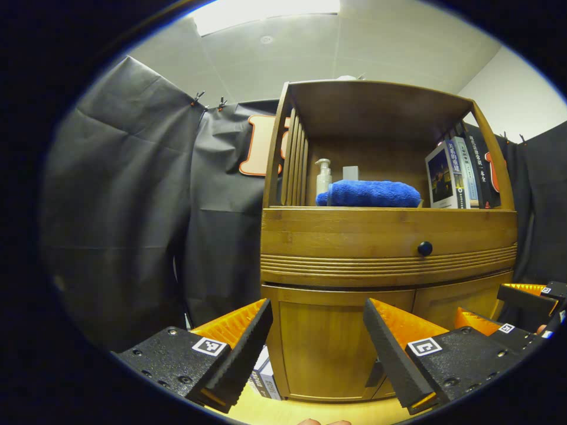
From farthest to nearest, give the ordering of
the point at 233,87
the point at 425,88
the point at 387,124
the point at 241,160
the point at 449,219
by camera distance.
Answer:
the point at 233,87
the point at 241,160
the point at 387,124
the point at 425,88
the point at 449,219

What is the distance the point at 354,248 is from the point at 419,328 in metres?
0.19

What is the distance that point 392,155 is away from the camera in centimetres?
57.0

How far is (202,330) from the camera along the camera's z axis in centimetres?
8.7

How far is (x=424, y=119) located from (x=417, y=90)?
144 millimetres

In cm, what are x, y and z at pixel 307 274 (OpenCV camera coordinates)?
(3.4, 10.7, 27.1)

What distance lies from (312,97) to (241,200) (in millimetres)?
447

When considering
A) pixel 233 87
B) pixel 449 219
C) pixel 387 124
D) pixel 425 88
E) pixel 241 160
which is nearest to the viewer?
pixel 449 219

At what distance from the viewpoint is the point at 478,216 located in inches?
7.52

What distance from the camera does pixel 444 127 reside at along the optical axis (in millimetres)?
388

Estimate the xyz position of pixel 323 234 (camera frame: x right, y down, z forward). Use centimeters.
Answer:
(5.9, 3.7, 27.0)

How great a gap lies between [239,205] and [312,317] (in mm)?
492

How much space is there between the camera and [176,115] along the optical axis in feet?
1.84

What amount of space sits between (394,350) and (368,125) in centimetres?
66.3

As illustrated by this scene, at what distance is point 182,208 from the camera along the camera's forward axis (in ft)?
1.93

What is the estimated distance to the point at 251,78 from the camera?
856 millimetres

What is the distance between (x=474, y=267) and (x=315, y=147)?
645 millimetres

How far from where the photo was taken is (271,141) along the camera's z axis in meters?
0.37

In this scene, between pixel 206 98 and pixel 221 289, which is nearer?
pixel 221 289

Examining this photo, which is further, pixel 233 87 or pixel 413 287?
pixel 233 87

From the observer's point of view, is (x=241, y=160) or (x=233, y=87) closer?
(x=241, y=160)

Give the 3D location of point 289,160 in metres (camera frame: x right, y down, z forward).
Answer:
(0.011, -0.149, 0.465)

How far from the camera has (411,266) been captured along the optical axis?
0.739 feet
